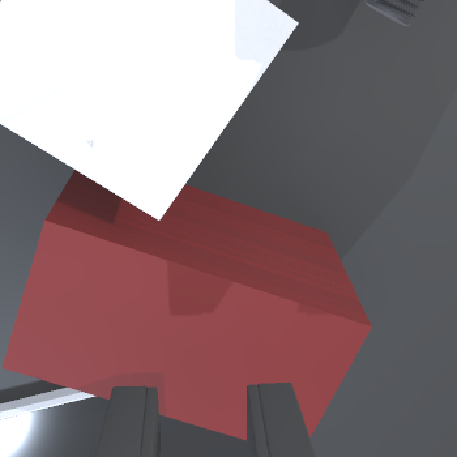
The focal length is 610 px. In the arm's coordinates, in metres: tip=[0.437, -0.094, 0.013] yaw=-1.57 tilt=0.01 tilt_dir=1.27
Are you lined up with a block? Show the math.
Block: pixel (186, 306)
Spot straight below the gripper: (202, 362)
Error right in the picture ≈ -0.004 m
Error up in the picture ≈ 0.017 m
Picture right, in the arm's axes = (cos(yaw), sin(yaw)) = (cos(-1.57), sin(-1.57)) = (0.001, -1.000)
Picture up, in the arm's axes = (-sin(yaw), cos(yaw)) = (1.000, 0.001)
Move = error right · picture right + error up · picture up = -0.004 · (0.001, -1.000) + 0.017 · (1.000, 0.001) = (0.017, 0.004) m
Goal = tip + move = (0.437, -0.094) + (0.017, 0.004) = (0.454, -0.090) m
Length of the move = √(0.017² + 0.004²) = 0.017 m
Lined up (within 0.02 m)? 0.017 < 0.02, so yes
